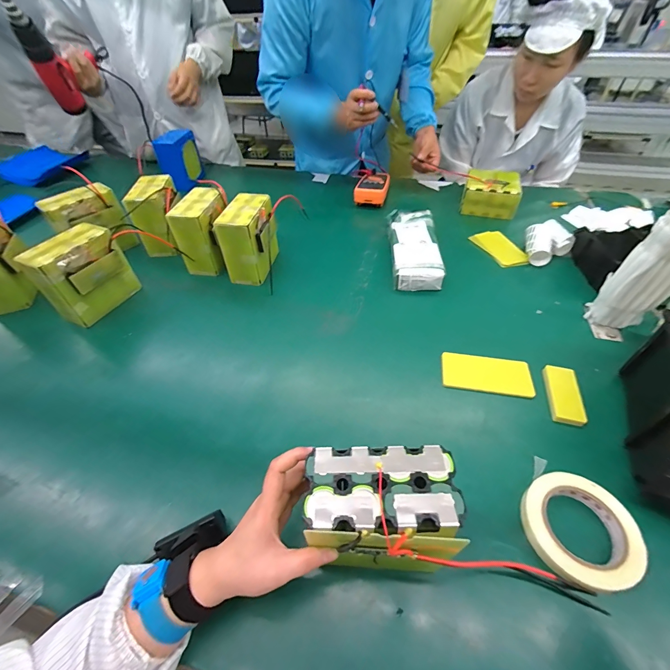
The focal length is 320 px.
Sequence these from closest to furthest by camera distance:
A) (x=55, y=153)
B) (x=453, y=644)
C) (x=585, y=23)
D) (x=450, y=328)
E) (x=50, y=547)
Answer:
(x=453, y=644), (x=50, y=547), (x=450, y=328), (x=585, y=23), (x=55, y=153)

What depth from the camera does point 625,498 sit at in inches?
15.57

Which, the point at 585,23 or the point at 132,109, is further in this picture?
the point at 132,109

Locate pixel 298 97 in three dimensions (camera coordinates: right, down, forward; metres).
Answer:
(-0.107, -0.701, 0.954)

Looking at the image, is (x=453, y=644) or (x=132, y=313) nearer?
(x=453, y=644)

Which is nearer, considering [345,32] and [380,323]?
[380,323]

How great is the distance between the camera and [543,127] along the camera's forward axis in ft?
3.379

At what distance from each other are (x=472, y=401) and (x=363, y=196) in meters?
0.676

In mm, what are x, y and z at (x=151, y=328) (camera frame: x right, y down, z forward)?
(-383, -14, 674)

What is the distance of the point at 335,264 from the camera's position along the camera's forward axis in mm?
768

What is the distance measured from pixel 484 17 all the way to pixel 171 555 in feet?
5.479

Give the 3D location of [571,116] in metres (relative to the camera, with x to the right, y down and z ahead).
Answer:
(0.742, -0.685, 1.015)

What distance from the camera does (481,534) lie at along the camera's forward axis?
37.7cm

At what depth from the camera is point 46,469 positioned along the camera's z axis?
1.462 ft

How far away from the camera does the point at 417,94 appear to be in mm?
978

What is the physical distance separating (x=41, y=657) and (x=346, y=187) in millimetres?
1165

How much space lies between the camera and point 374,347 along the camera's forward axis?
595mm

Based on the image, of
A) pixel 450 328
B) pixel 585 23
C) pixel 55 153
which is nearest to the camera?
pixel 450 328

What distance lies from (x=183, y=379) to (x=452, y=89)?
140.5cm

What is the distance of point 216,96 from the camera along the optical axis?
3.758 ft

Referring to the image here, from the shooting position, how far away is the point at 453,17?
3.692ft

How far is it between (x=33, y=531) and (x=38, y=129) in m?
1.680

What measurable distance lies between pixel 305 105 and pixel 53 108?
3.584 feet
